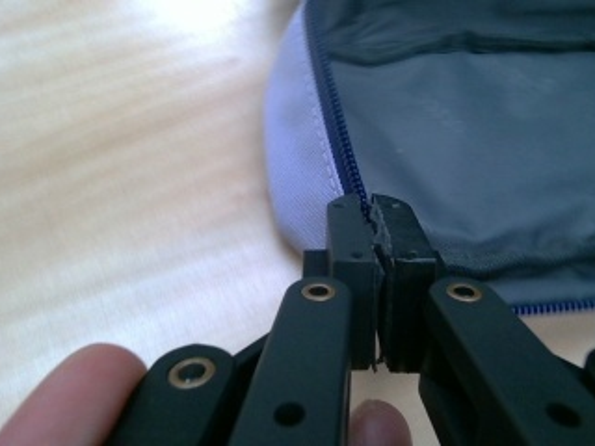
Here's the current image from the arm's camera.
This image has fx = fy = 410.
Compute the depth of the pouch at pixel column 527, row 140 in camera coordinates. Measure in inches. -> The camera is 6.3 inches from the pouch at pixel column 527, row 140.
In this picture, how far from the camera is the spot at pixel column 58, row 324 (inches)? -> It's about 4.9 inches away.
Say the depth of the spot at pixel column 419, row 209. Measure in inches. -> 5.6 inches.
the depth at the spot at pixel column 177, row 26 (inches)? -> Somewhere near 6.7 inches.
If I drew a straight line from the spot at pixel column 233, row 160 to the pouch at pixel column 527, row 140, how long would it be (inches)? -> Roughly 4.7 inches.
